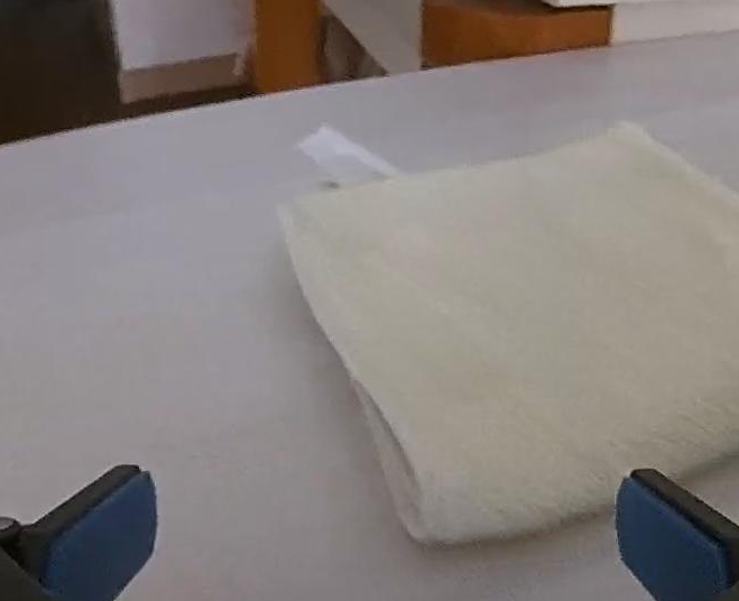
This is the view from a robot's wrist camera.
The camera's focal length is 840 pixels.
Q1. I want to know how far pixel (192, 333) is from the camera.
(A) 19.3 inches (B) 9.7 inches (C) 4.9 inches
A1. (B) 9.7 inches

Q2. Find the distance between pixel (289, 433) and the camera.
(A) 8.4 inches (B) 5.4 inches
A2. (A) 8.4 inches

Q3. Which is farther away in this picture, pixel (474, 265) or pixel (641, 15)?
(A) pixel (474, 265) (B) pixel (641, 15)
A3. (B) pixel (641, 15)

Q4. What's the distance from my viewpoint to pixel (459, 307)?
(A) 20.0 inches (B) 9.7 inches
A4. (B) 9.7 inches

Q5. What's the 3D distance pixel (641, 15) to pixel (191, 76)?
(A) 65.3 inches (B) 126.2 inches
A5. (A) 65.3 inches

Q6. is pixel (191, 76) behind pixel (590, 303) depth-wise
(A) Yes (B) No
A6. (A) Yes

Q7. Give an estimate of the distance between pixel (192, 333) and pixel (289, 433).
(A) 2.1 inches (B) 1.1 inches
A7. (A) 2.1 inches

